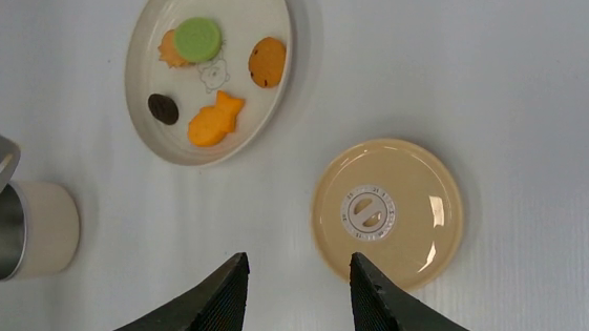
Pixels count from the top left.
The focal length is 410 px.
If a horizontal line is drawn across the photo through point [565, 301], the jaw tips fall above it.
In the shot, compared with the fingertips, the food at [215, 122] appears higher.
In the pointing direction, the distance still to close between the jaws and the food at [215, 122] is 0.216 m.
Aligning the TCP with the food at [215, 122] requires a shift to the left.
